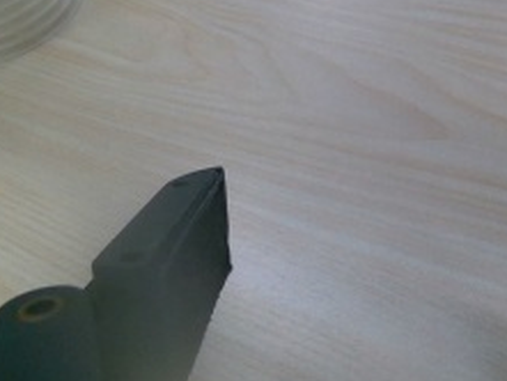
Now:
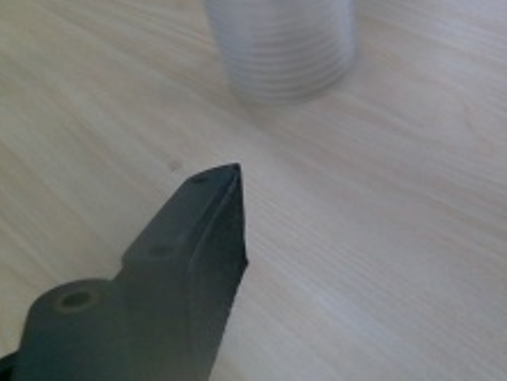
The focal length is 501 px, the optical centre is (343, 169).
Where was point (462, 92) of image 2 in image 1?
[184, 18]
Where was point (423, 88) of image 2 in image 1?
[145, 19]
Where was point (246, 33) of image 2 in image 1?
out of view
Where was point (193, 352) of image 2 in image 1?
on the gripper
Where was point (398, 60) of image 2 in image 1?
out of view
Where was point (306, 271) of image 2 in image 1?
out of view
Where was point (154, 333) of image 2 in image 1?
on the gripper
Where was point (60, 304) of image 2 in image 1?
on the gripper
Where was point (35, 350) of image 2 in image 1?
on the gripper
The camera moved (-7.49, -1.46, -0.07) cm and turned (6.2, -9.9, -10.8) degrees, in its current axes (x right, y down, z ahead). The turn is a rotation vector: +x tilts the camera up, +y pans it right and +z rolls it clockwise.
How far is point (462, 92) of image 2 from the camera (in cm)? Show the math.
Same point in image 1: (184, 18)
Lens distortion: small
Without the rotation = (184, 18) rotated by (-6.2, 9.9, 10.8) degrees = (302, 62)
Disparity in x = 302 - 462 = -160 px
Pixels from centre = 302 - 343 = -41 px
Depth = (focal length · move right - pixels from centre · move ahead) / disparity = (501 · (-7.49) - (-41) · (-0.07)) / (-160) = (-3752.49 - 2.87) / (-160) = -3755.36 / (-160) = 23.5 cm
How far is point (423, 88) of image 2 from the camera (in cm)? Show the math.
Same point in image 1: (145, 19)
Lens distortion: small
Without the rotation = (145, 19) rotated by (-6.2, 9.9, 10.8) degrees = (267, 58)
Disparity in x = 267 - 423 = -156 px
Pixels from centre = 267 - 343 = -76 px
Depth = (focal length · move right - pixels from centre · move ahead) / disparity = (501 · (-7.49) - (-76) · (-0.07)) / (-156) = (-3752.49 - 5.32) / (-156) = -3757.81 / (-156) = 24.1 cm
